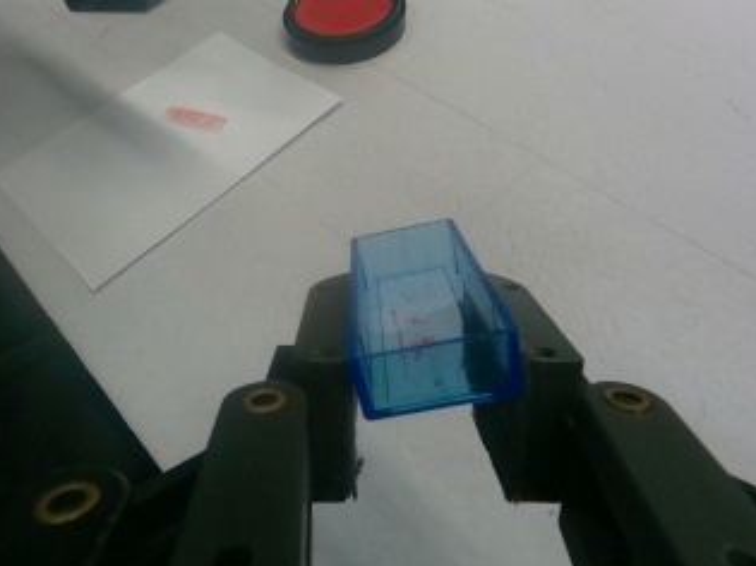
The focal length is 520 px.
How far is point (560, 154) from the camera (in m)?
0.235
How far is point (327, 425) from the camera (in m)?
0.078
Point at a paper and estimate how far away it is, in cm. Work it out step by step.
Position in the image: (114, 183)
Opposite edges: (45, 233), (270, 65)
Size in pixels = √((270 − 45)² + (233 − 65)²) = 281 px
Actual size ≈ 14.4 cm
Distance from the camera = focal length × actual size / size in pixels = 520 × 14.4 / 281 = 26.6 cm
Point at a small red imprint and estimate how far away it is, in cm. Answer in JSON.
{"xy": [186, 116], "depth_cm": 27.1}
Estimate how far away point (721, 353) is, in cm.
18.0
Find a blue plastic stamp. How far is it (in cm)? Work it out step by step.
Position in the image: (454, 375)
Opposite edges: (352, 328), (501, 305)
Size in pixels = √((501 − 352)² + (328 − 305)²) = 151 px
Actual size ≈ 2.4 cm
Distance from the camera = focal length × actual size / size in pixels = 520 × 2.4 / 151 = 8.3 cm
